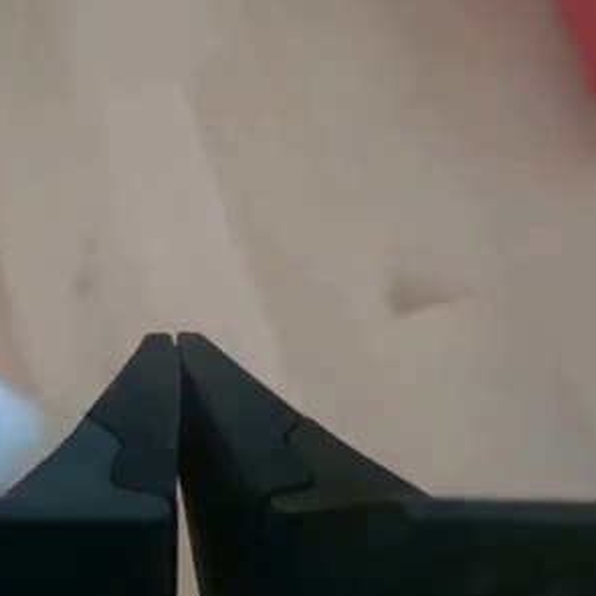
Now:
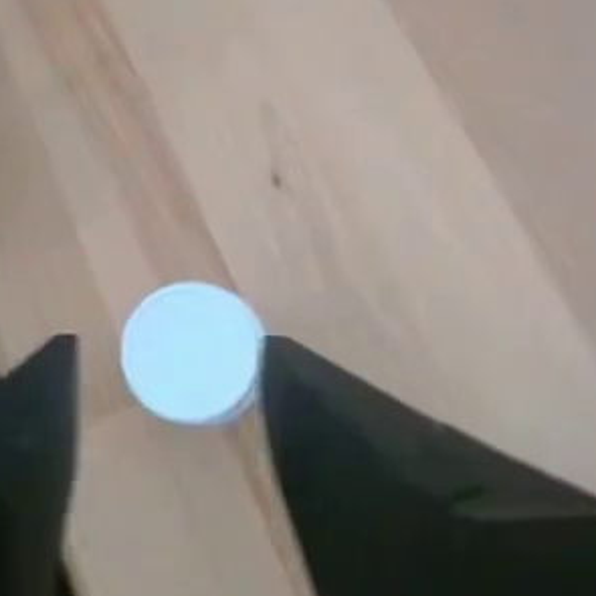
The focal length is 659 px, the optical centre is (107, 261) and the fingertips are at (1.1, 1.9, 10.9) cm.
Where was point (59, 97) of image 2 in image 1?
out of view
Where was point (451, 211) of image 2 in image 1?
[221, 338]
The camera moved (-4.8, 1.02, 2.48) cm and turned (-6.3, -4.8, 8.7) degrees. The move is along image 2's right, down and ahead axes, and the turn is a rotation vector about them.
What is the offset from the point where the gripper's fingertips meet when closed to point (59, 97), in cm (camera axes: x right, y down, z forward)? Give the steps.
In image 1: out of view, so can't triangulate
Depth ≈ 26.0 cm
Right of the camera = (x − centre x) × depth / focal length = (59 − 107) × 26.0 / 659 = -1.9 cm
Down from the camera = (y − centre y) × depth / focal length = (97 − 261) × 26.0 / 659 = -6.5 cm
Offset = (right, down, depth) − fingertips = (-1.9, -6.5, 26.0) − (1.1, 1.9, 10.9) = (-3.0, -8.4, 15.1) cm
Is that point where the fingertips would close? no
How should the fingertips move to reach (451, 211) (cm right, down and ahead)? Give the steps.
In image 1: (221, 338)
Lens distortion: small
Without the rotation = (221, 338) rotated by (6.3, 4.8, -8.7) degrees = (283, 244)
Disparity in x = 283 − 451 = -168 px
Pixels from centre = 283 − 107 = 176 px
Depth = (focal length × move right − pixels from centre × move ahead) / disparity = (659 × (-4.8) − 176 × 2.48) / (-168) = (-3163.2 − 436.48) / (-168) = -3599.68 / (-168) = 21.4 cm
Right of the camera = (x − centre x) × depth / focal length = (451 − 107) × 21.4 / 659 = 11.2 cm
Down from the camera = (y − centre y) × depth / focal length = (211 − 261) × 21.4 / 659 = -1.6 cm
Offset = (right, down, depth) − fingertips = (11.2, -1.6, 21.4) − (1.1, 1.9, 10.9) = (10.1, -3.5, 10.5) cm
Is that point where the fingertips would close? no
